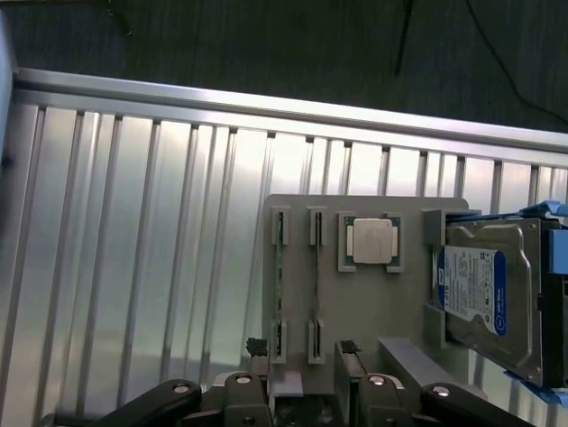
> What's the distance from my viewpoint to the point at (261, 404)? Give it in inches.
Somewhere near 3.5 inches.
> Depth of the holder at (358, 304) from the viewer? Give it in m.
That's 0.352 metres.
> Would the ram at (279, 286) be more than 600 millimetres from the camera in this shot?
no
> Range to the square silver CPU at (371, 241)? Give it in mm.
Depth: 343 millimetres.
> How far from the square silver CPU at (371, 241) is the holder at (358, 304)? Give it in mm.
Approximately 65 millimetres.
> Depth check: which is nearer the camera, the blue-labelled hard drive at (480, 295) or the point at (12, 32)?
The blue-labelled hard drive at (480, 295) is nearer the lens.
